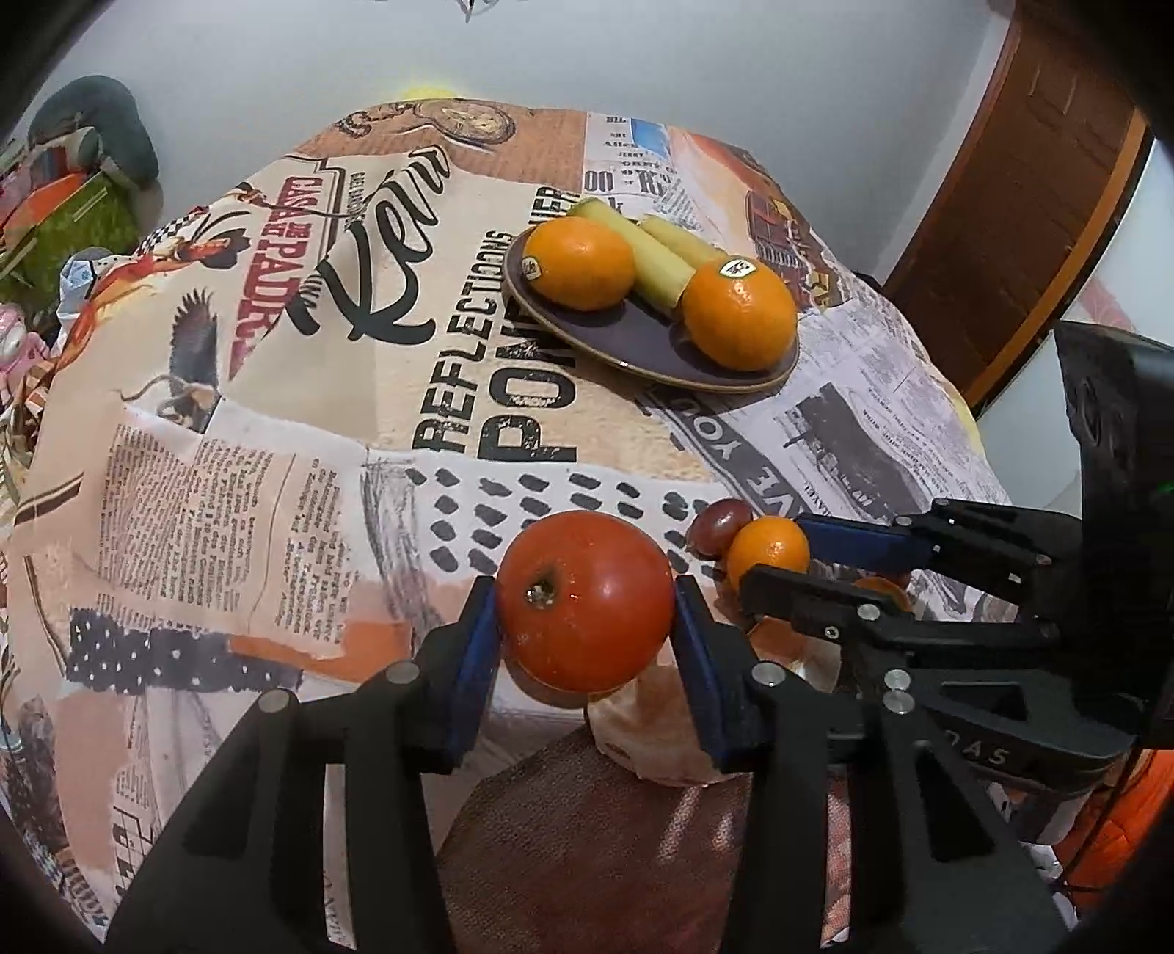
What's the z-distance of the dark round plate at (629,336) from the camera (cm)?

about 24.5 centimeters

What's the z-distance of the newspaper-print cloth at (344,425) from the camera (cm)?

about 17.3 centimeters

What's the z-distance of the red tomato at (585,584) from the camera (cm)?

about 9.8 centimeters

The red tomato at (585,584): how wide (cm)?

about 4.3 centimeters

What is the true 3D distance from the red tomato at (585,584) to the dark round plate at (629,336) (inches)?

about 7.1 inches

